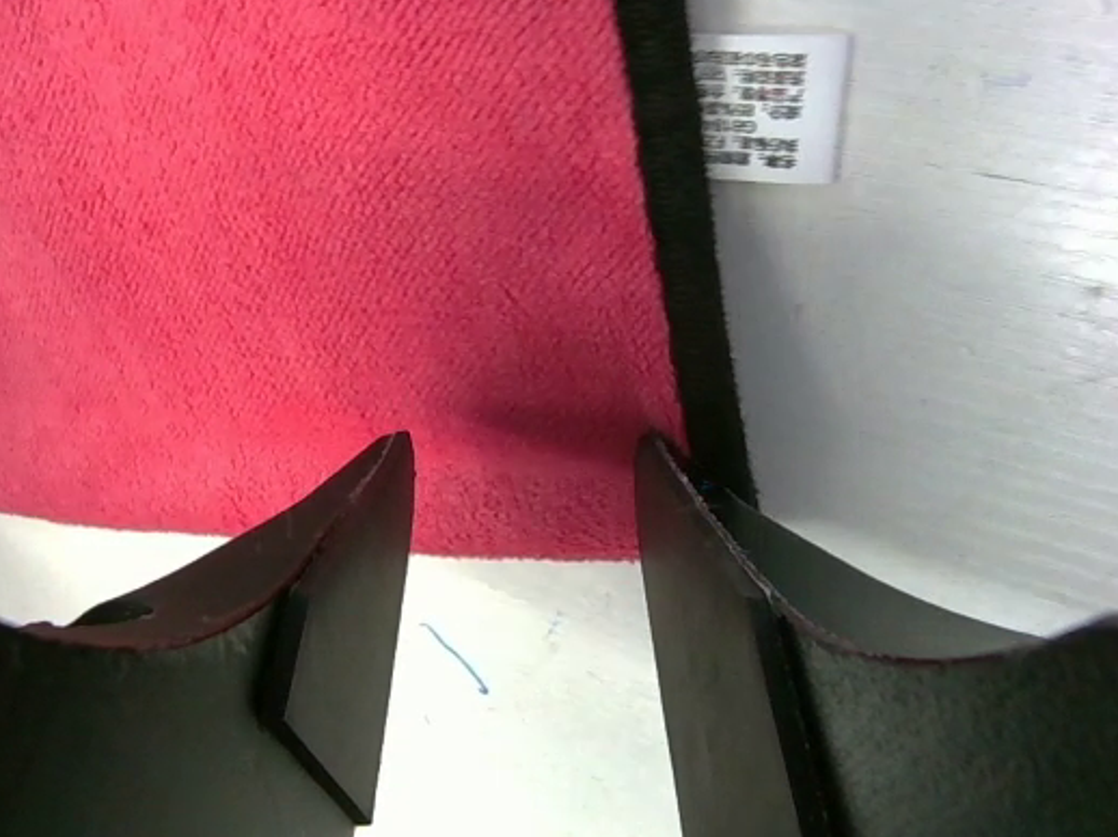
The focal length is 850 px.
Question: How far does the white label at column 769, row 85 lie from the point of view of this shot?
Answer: 12.0 cm.

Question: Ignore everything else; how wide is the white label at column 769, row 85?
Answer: 2.0 cm.

